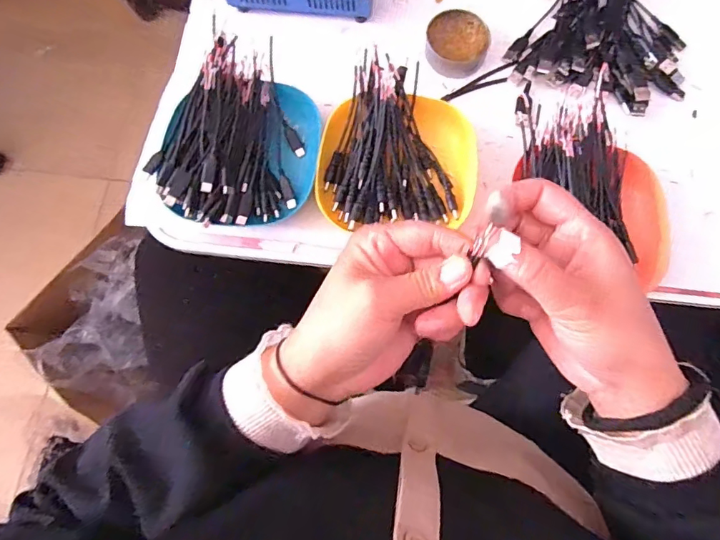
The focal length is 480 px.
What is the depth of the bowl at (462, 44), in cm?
48.4
